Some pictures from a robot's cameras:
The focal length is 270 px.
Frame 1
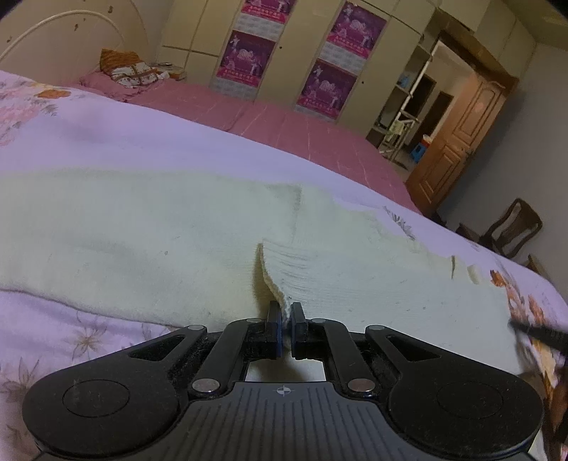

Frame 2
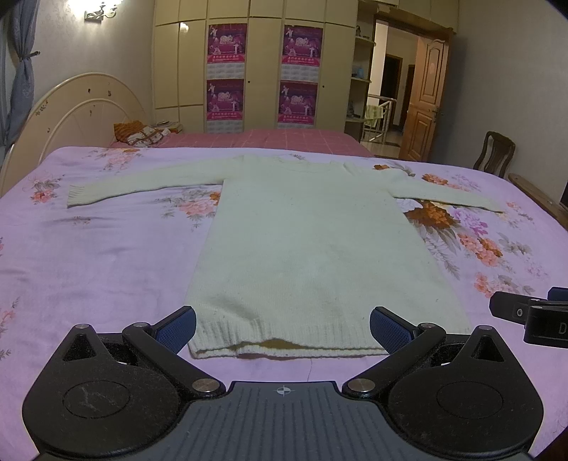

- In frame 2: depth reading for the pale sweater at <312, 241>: 0.407 m.
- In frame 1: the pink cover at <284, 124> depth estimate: 1.309 m.
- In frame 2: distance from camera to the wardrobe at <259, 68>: 2.219 m.
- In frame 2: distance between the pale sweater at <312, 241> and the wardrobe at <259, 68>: 2.550 m.
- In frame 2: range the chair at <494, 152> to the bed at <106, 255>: 2.830 m.
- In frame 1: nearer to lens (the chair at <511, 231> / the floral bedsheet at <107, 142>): The floral bedsheet.
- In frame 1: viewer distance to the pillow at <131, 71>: 1.112 m.
